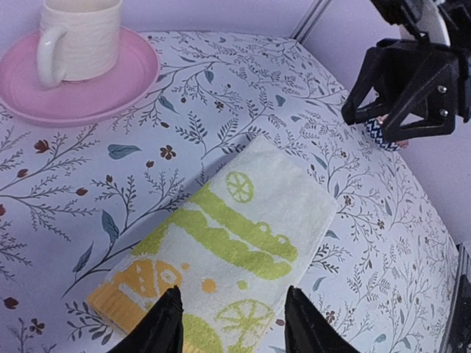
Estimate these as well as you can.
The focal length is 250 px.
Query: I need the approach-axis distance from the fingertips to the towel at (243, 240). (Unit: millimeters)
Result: Around 103 mm.
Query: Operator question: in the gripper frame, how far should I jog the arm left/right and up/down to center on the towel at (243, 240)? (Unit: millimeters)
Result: 8 mm right and 57 mm down.
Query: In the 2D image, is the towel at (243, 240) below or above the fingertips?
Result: Above.
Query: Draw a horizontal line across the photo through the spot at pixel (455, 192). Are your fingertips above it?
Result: No.
